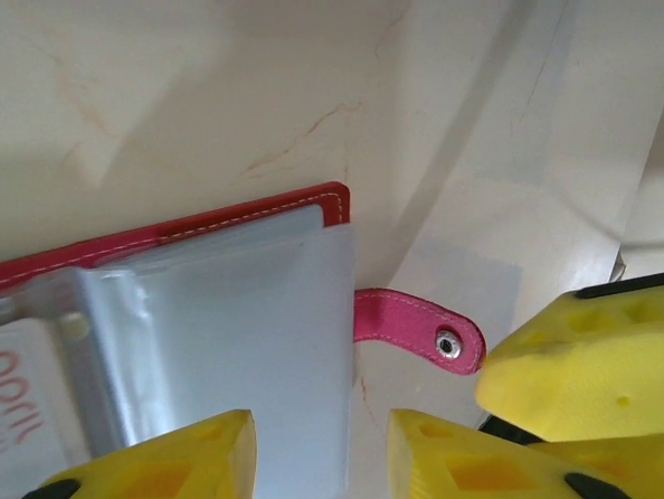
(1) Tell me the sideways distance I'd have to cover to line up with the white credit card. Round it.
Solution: Left 0.06 m.
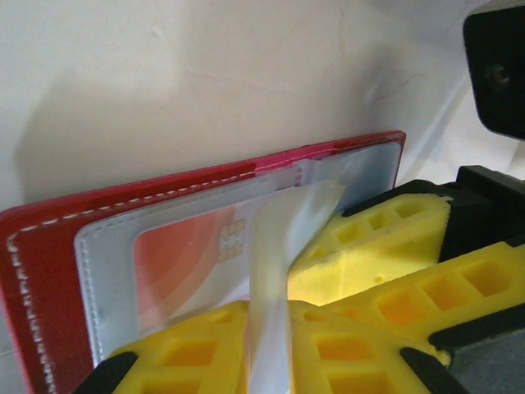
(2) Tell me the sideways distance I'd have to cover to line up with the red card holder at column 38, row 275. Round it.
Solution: Left 0.04 m.
